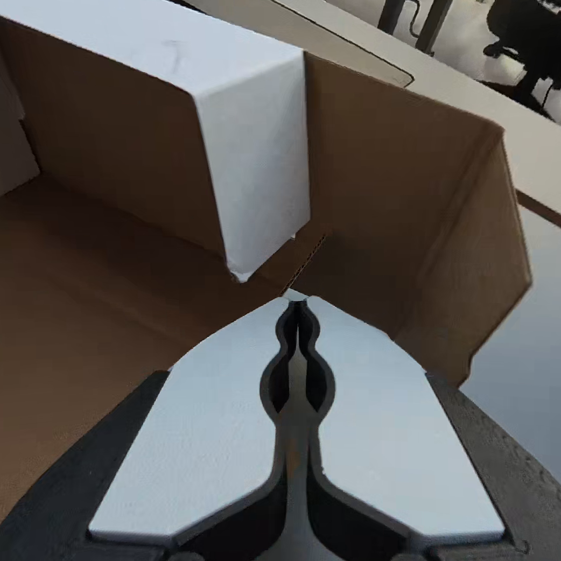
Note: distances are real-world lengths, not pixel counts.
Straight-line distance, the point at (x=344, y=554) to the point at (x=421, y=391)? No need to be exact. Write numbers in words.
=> four centimetres
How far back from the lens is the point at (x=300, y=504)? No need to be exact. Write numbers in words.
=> sixteen centimetres
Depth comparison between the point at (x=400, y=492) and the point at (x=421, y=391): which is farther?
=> the point at (x=421, y=391)
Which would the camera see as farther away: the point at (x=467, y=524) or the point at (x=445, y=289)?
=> the point at (x=445, y=289)
